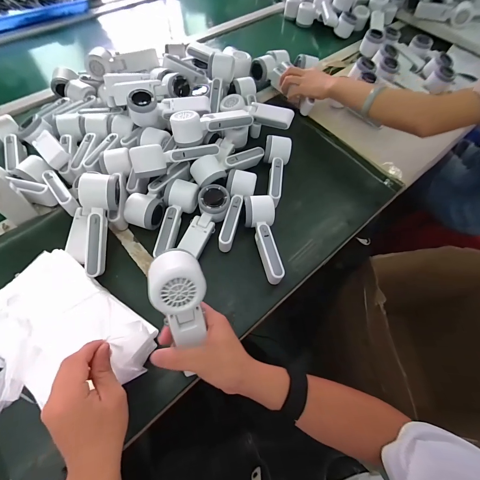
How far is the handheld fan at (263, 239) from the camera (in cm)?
48.8
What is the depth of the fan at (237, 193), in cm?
51.1
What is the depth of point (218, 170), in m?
0.526
